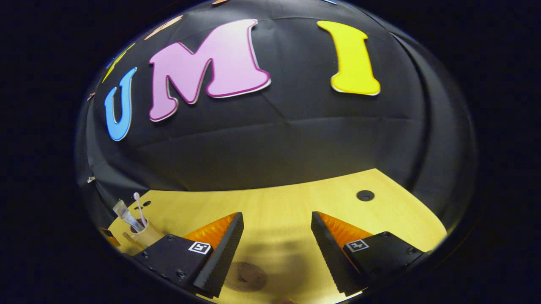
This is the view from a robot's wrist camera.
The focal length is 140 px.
Between the surface at (257, 210) and the surface at (166, 196), the lens is nearest to the surface at (257, 210).
Looking at the surface at (387, 150) and the surface at (164, 96), the camera sits closer to the surface at (164, 96).
Measured point to point, the surface at (387, 150) and the surface at (259, 150) are 44.8cm apart.
The z-distance from the camera to the surface at (286, 122) is 32.2cm.
The surface at (213, 134) lies at roughly 32.7cm from the camera.
distance from the surface at (257, 210) to the surface at (166, 196) is roughly 40.1cm
